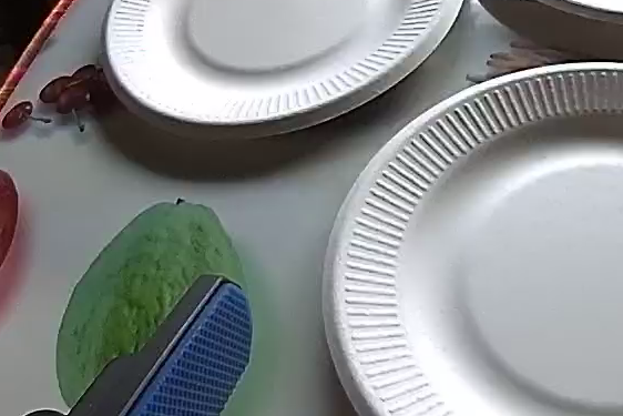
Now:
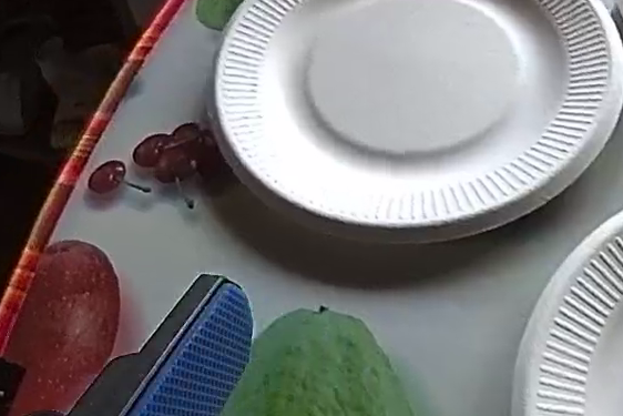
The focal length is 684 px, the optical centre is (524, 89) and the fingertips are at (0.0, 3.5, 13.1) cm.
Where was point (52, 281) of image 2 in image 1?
out of view
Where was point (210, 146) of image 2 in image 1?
[101, 80]
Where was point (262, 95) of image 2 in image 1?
[146, 34]
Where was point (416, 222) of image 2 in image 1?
[260, 119]
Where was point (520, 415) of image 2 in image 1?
[329, 275]
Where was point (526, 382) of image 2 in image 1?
[337, 245]
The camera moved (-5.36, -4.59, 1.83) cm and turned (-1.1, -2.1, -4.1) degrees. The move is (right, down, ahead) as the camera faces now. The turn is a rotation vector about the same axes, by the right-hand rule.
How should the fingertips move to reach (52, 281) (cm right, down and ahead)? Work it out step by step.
Same point in image 1: out of view, so can't triangulate
Depth: about 20.9 cm
Right of the camera: about -18.1 cm
Down from the camera: about 7.3 cm
From the fingertips = (right, down, depth) - fingertips = (-18.1, 7.3, 20.9) - (0.0, 3.5, 13.1) = (-18.1, 3.8, 7.8) cm
Would the fingertips close on that exact spot? no
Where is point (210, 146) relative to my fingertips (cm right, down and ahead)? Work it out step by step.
Same point in image 1: (101, 80)
Lens distortion: too large to triangulate
Depth: about 26.2 cm
Right of the camera: about -13.0 cm
Down from the camera: about 2.3 cm
From the fingertips = (right, down, depth) - fingertips = (-13.0, 2.3, 26.2) - (0.0, 3.5, 13.1) = (-13.0, -1.2, 13.1) cm
Would the fingertips close on that exact spot? no
